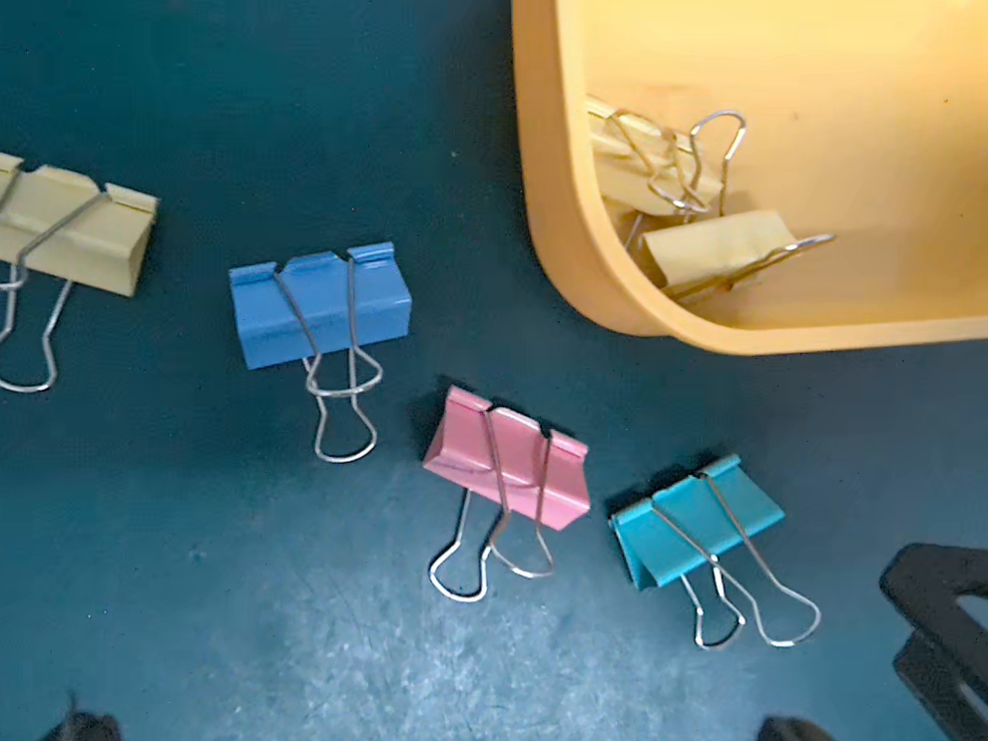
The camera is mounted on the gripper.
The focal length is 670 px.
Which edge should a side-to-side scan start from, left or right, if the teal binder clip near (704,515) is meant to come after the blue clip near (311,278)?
Left.
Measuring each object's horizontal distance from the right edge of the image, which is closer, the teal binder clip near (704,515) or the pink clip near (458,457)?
The teal binder clip.
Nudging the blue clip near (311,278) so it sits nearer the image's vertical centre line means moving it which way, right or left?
Right.
